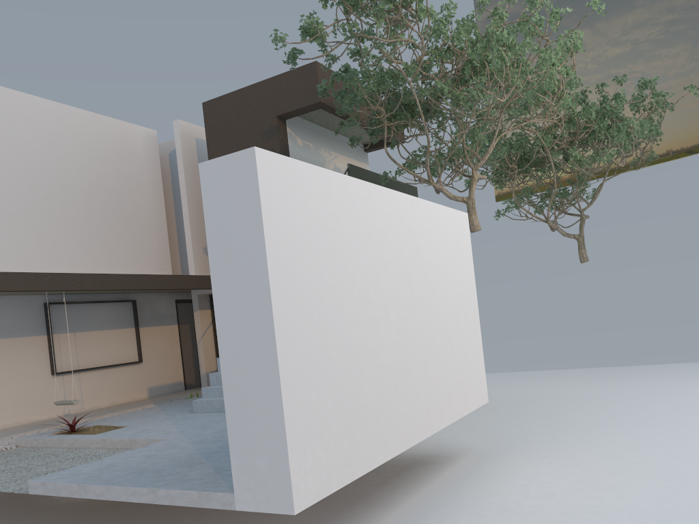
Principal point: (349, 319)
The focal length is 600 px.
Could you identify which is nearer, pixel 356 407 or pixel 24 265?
pixel 356 407

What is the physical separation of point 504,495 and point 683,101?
640 inches

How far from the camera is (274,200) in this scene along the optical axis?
3.96 m

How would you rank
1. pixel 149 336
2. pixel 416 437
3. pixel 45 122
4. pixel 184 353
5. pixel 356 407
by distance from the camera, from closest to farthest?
1. pixel 356 407
2. pixel 416 437
3. pixel 45 122
4. pixel 149 336
5. pixel 184 353

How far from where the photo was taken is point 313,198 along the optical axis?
4386 mm

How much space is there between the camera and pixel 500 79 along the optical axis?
8499 millimetres

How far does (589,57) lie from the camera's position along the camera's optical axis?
63.2 feet

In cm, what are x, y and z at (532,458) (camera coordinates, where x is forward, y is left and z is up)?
(705, -214, -163)

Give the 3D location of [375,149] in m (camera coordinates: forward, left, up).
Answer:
(14.17, -0.62, 3.98)

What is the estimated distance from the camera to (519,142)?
13607 mm

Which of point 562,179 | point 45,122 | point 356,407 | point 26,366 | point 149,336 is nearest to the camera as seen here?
point 356,407

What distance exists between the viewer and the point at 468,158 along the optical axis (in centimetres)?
942

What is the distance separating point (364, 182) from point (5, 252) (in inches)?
306

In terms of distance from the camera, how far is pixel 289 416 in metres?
3.88

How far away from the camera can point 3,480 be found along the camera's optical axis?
5903mm

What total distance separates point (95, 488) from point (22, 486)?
4.12 ft

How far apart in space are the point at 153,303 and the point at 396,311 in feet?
28.6

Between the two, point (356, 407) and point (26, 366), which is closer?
point (356, 407)

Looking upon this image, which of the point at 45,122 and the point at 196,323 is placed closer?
the point at 45,122

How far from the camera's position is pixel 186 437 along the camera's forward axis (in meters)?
6.63

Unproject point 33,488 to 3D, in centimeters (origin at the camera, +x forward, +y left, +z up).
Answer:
(518, 271, -146)

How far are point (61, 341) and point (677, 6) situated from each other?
18.5 m

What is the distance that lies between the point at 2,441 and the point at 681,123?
18611mm
